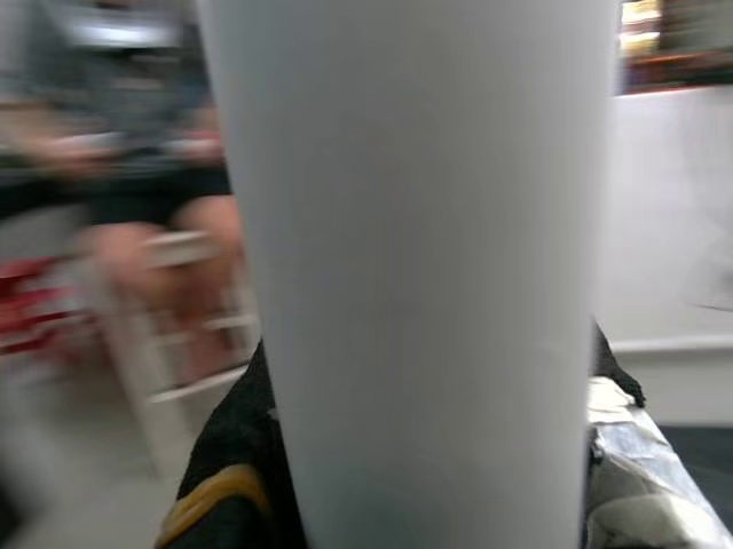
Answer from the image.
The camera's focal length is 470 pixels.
[request] what depth is the leg at pixel [424, 276] at
[reply] 1.9 in
[request] what depth is point [255, 406] at
[reply] 2.4 in
[request] what depth is point [578, 522] at
[reply] 2.4 in
[request] what depth is point [503, 474] at
[reply] 2.2 in
[request] what depth is point [503, 332] at
[reply] 2.0 in
[request] what depth is point [299, 98] at
[reply] 1.8 in
[request] How far is point [503, 332] to the leg at pixel [424, 276]?
[reply] 0.4 in
[request] Measure how far point [470, 231] and point [255, 406] are from each other.
[reply] 1.4 in
